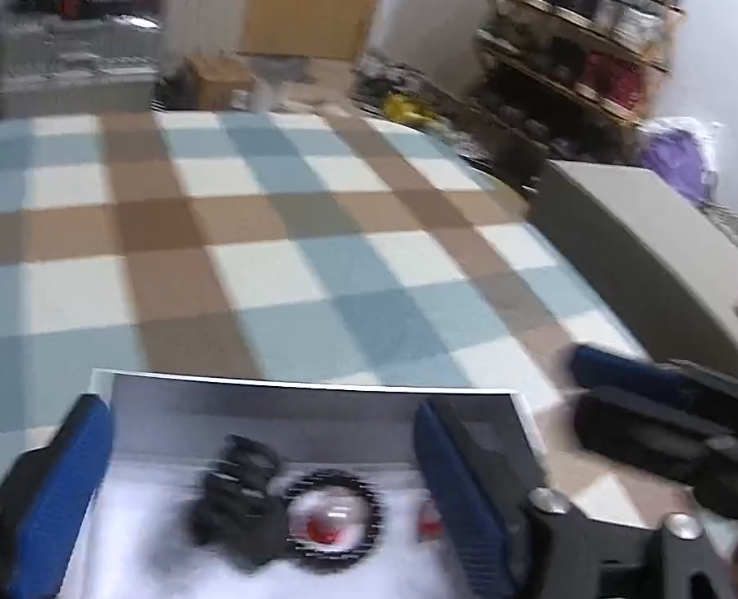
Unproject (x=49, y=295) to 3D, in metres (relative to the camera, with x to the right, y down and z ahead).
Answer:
(-0.188, -0.001, 0.253)

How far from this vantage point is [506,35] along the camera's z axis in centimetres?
149.8

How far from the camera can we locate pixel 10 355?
21.6 centimetres

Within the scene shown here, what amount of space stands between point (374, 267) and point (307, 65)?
206.6cm

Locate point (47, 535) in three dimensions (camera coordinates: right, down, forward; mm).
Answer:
(-54, 43, 68)

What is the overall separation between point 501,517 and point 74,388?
220mm

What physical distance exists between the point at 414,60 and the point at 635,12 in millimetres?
1273

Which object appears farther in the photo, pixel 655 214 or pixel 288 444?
pixel 655 214

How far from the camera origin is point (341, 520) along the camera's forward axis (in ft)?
0.691

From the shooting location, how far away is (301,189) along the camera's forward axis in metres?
0.425

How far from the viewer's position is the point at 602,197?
0.529 metres

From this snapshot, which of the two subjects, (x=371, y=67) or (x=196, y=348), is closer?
(x=196, y=348)

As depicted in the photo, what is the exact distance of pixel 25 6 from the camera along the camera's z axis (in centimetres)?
94.3

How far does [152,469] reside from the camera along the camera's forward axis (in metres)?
0.201

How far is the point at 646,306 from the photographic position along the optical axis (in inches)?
18.65

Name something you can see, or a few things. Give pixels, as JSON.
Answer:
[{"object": "black coiled hair tie", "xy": [238, 498]}]

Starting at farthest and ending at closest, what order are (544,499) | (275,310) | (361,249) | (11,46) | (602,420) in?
(11,46) > (361,249) > (275,310) > (602,420) > (544,499)

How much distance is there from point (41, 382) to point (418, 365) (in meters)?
0.220
